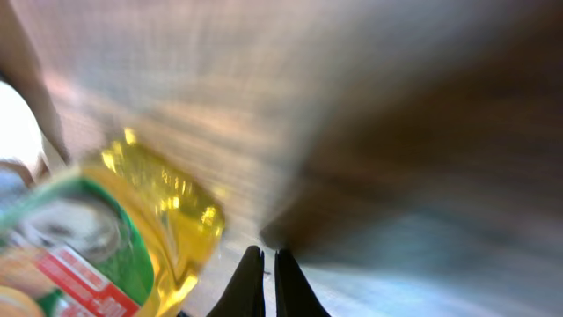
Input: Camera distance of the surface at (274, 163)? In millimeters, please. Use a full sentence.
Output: The surface at (274, 163) has a depth from the camera of 65 millimeters.
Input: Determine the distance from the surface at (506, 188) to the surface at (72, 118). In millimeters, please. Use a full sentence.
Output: In the real scene, the surface at (506, 188) and the surface at (72, 118) are separated by 140 millimeters, point to point.
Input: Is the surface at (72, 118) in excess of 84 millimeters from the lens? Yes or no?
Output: yes
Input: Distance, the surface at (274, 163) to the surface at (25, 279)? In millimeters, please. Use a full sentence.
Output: The surface at (274, 163) and the surface at (25, 279) are 69 millimeters apart.
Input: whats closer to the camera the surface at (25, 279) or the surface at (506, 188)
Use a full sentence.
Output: Looking at the surface at (25, 279) and the surface at (506, 188), the camera sits closer to the surface at (506, 188).
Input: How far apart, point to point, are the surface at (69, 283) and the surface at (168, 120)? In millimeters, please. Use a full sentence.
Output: The surface at (69, 283) and the surface at (168, 120) are 49 millimeters apart.
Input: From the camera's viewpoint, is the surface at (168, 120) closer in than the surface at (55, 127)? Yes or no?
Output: yes
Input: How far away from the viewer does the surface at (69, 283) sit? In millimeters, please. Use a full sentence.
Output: The surface at (69, 283) lies at roughly 72 millimeters from the camera.
